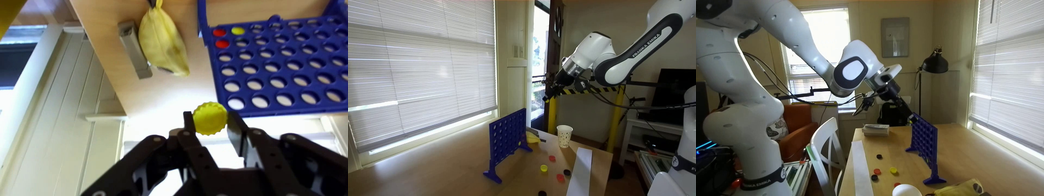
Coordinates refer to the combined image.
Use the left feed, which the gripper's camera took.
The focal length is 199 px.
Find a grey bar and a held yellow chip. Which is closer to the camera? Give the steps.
Grey bar: at (134, 51), depth: about 44.1 cm
Held yellow chip: at (210, 118), depth: about 17.9 cm
Depths: 17.9 < 44.1
Answer: held yellow chip
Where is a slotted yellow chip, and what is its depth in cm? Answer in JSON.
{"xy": [237, 30], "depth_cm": 37.6}
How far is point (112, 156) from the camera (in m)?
0.792
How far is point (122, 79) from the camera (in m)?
0.587
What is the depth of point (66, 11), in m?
1.301
